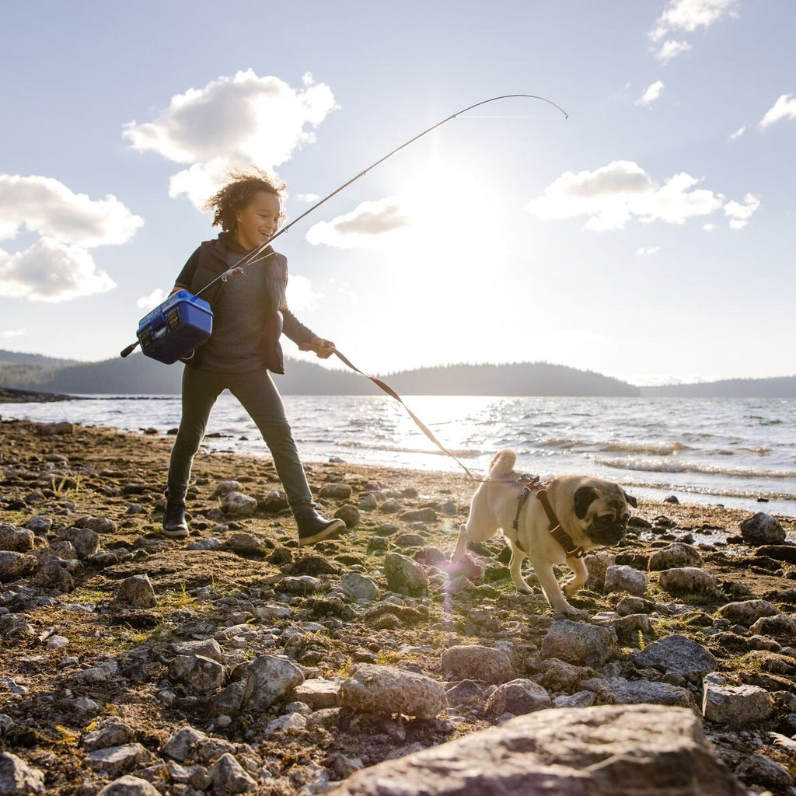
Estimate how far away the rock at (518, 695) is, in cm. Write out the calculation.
Edges: (485, 708), (547, 691)
Real size ≈ 30.1 cm
Size in the image = sqrt((547 - 485)^2 + (708 - 691)^2) = 64 px
Focal length ≈ 560 px
Distance from the camera = focal length * real size / size in the image = 560 * 30.1 / 64 = 263.4 cm
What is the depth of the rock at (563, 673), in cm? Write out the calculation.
Edges: (541, 663), (592, 676)
Real size ≈ 27.7 cm
Size in the image = sqrt((592 - 541)^2 + (676 - 663)^2) = 53 px
Distance from the camera = focal length * real size / size in the image = 560 * 27.7 / 53 = 292.7 cm
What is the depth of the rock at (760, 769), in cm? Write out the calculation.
Edges: (735, 769), (793, 780)
Real size ≈ 22.4 cm
Size in the image = sqrt((793 - 735)^2 + (780 - 769)^2) = 59 px
Distance from the camera = focal length * real size / size in the image = 560 * 22.4 / 59 = 212.6 cm
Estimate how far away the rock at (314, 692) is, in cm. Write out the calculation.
Edges: (293, 694), (339, 694)
Real size ≈ 21.0 cm
Size in the image = 339 - 293 = 46 px
Distance from the camera = focal length * real size / size in the image = 560 * 21.0 / 46 = 255.7 cm
